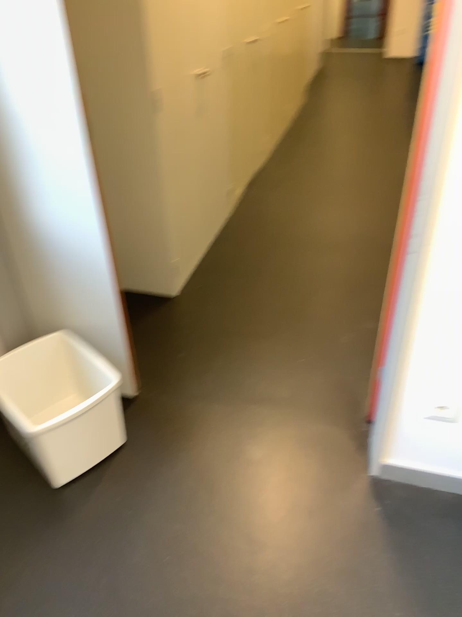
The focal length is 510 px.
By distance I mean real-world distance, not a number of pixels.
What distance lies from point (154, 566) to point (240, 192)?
107 inches

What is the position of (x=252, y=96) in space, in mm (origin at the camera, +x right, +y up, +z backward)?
(168, 1519, -3785)

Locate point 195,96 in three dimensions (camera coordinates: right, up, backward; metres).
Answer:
(-0.18, 1.04, -2.60)

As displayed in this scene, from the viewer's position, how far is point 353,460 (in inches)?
69.7

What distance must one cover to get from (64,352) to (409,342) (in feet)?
4.08

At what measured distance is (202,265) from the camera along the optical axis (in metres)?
2.91

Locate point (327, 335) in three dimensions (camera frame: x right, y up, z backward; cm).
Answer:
(45, -15, -235)

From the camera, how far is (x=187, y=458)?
71.1 inches

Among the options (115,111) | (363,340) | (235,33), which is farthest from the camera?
(235,33)

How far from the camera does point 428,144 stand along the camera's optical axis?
3.59 ft

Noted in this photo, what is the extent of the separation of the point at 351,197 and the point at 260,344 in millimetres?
1759

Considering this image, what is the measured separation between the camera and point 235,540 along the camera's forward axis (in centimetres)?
155

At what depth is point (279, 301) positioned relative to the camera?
2.57 meters

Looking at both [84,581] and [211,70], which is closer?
[84,581]

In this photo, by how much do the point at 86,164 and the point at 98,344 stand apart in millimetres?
687

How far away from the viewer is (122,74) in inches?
80.6

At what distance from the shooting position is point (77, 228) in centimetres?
164

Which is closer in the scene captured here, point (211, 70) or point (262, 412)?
point (262, 412)

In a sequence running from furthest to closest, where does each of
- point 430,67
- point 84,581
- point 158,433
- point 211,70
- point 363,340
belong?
1. point 211,70
2. point 363,340
3. point 158,433
4. point 84,581
5. point 430,67

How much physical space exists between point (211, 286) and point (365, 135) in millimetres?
2871

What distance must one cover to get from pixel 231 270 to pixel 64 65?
5.23ft

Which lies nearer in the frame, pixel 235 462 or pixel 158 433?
pixel 235 462

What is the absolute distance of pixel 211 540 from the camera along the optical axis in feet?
5.09
